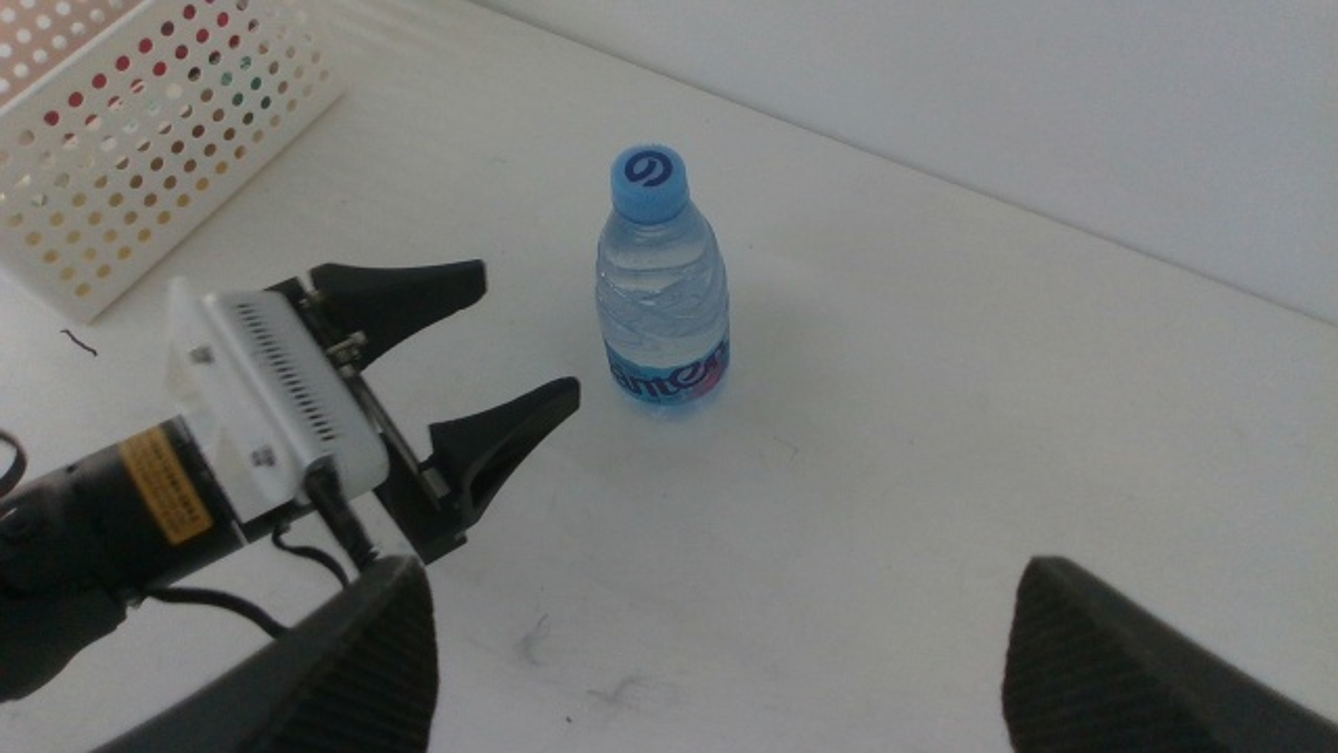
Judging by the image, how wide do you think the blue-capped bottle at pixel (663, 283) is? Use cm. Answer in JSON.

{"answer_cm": 5.9}

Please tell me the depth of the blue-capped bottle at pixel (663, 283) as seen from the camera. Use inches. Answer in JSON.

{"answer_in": 16.0}

